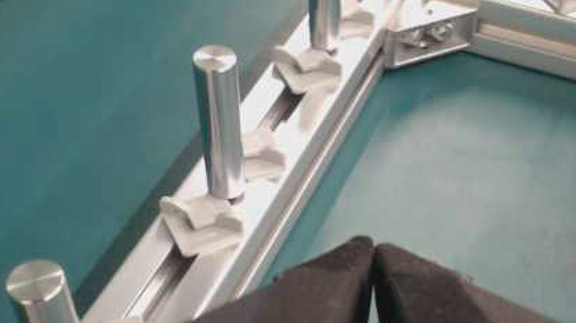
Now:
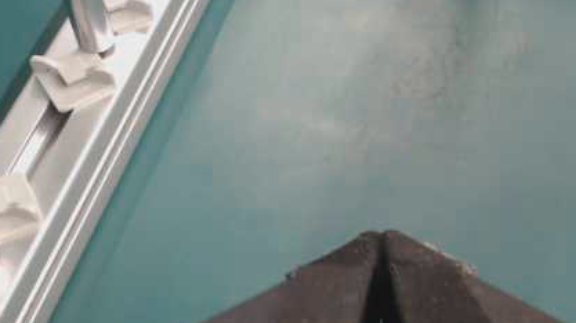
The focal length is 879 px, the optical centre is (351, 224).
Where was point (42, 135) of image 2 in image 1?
[161, 280]
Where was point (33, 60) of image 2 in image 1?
[162, 200]
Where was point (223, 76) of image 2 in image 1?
[344, 233]
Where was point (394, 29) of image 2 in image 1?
[522, 200]
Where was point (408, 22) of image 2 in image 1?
[537, 194]
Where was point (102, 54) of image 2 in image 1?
[232, 201]
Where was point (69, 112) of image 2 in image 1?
[193, 257]
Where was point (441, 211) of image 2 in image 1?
out of view
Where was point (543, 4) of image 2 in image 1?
out of view
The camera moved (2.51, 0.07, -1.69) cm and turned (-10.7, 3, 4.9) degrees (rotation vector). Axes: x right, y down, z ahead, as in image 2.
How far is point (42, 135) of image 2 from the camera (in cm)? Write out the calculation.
In image 1: (161, 280)
Lens distortion: small
Corrected for the turn = (161, 280) rotated by (10.7, -3, -4.9) degrees = (110, 133)
Parallax in x = 110 − 42 = 68 px
Pixels from centre = 110 − 351 = -241 px
Depth = (focal length × move right − pixels from centre × move ahead) / parallax = (879 × 2.51 − (-241) × (-1.69)) / 68 = (2206.29 − 407.29) / 68 = 1799 / 68 = 26.5 cm
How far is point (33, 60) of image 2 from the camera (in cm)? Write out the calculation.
In image 1: (162, 200)
Lens distortion: small
Corrected for the turn = (162, 200) rotated by (10.7, -3, -4.9) degrees = (100, 51)
Parallax in x = 100 − 33 = 67 px
Pixels from centre = 100 − 351 = -251 px
Depth = (focal length × move right − pixels from centre × move ahead) / parallax = (879 × 2.51 − (-251) × (-1.69)) / 67 = (2206.29 − 424.19) / 67 = 1782.1 / 67 = 26.6 cm
